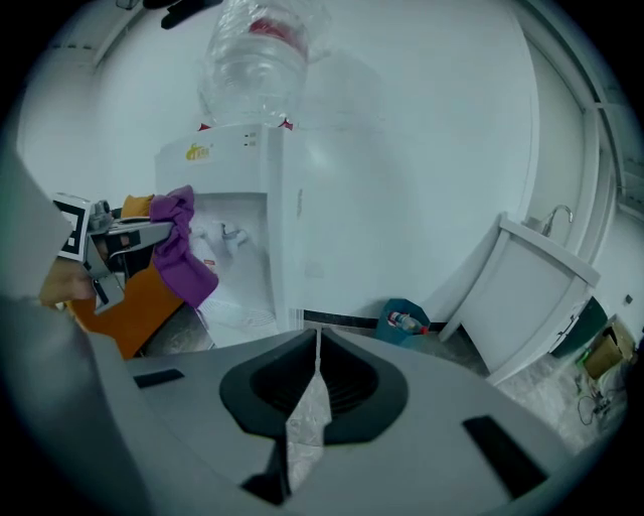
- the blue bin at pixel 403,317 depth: 25.0 inches
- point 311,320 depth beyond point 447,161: 17.8 inches
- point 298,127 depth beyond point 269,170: 9.9 inches
